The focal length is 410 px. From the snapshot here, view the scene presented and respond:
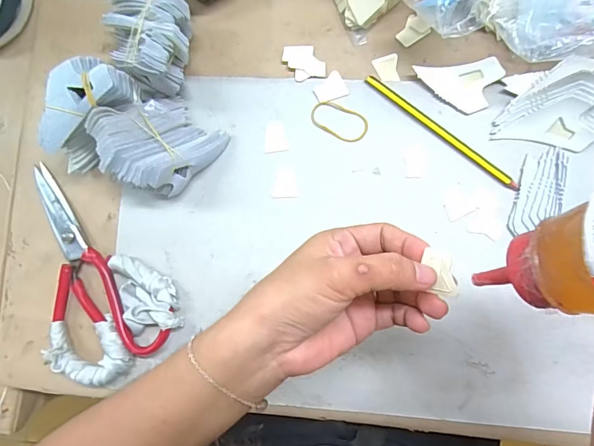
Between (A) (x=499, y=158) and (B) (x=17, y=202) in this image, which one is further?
(B) (x=17, y=202)

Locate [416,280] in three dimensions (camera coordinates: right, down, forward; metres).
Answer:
(0.065, 0.031, 0.225)

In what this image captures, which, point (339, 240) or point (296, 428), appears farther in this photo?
point (296, 428)

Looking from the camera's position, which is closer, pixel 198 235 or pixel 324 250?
pixel 324 250

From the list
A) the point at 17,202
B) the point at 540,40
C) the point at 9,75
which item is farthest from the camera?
the point at 9,75

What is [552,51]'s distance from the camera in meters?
0.316

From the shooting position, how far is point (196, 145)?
0.376m

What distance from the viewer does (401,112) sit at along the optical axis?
1.259 feet

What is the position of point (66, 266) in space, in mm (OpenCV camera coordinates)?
(-216, 41, 388)

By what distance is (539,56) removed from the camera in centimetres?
31.7

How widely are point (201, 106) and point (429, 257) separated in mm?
269

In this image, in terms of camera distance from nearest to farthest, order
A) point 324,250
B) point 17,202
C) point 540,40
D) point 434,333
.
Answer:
point 324,250
point 540,40
point 434,333
point 17,202

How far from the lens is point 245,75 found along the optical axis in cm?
40.3

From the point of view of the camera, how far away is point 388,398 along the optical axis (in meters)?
0.370

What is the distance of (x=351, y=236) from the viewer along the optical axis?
0.260m

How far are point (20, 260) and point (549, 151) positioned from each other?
1.658ft

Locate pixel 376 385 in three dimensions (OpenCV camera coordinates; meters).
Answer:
(0.071, 0.145, 0.371)

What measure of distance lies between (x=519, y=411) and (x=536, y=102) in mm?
266

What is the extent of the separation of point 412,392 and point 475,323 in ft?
0.272

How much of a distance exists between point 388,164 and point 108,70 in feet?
0.832

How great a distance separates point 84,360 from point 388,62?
39.9 centimetres

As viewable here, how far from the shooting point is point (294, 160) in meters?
0.390

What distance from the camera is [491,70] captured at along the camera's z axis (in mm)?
375
